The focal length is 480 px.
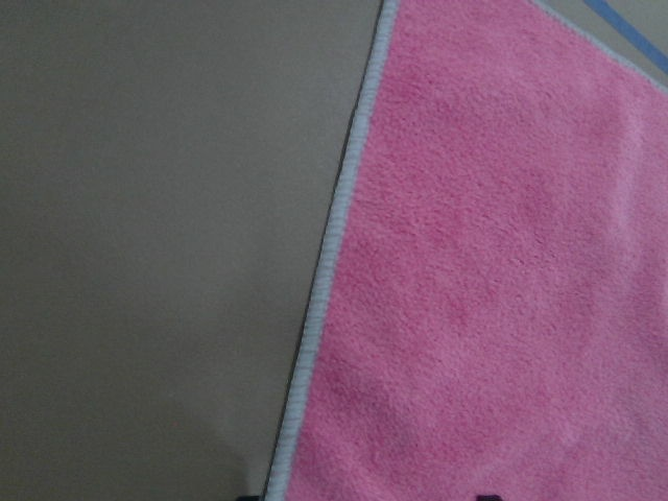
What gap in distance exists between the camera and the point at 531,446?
20.1cm

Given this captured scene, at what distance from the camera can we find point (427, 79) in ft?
0.642

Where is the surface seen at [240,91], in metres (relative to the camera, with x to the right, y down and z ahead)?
(-0.032, -0.055, 0.166)

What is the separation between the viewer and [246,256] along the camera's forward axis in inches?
6.40

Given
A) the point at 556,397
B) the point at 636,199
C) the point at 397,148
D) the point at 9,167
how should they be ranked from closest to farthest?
1. the point at 9,167
2. the point at 397,148
3. the point at 556,397
4. the point at 636,199

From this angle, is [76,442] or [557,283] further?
[557,283]

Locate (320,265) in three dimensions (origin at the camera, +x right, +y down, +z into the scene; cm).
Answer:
(-0.5, 0.5, 17.2)

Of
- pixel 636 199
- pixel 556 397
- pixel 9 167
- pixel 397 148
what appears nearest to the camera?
pixel 9 167

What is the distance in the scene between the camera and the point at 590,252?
22.2 cm

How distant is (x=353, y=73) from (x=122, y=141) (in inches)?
3.45

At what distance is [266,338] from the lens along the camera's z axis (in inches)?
6.40

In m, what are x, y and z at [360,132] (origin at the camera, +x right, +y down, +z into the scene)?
(0.010, -0.045, 0.183)

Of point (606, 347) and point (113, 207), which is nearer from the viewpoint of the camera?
point (113, 207)

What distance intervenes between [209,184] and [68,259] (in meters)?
0.048

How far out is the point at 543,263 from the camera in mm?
212

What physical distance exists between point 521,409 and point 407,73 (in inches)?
5.68

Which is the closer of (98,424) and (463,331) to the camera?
(98,424)

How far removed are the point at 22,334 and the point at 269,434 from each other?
8.0cm

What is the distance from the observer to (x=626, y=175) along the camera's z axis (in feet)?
0.773

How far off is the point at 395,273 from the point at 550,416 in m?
0.096

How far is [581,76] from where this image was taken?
23.1cm

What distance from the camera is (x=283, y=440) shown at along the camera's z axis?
0.161 meters

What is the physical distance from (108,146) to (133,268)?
3.8 centimetres
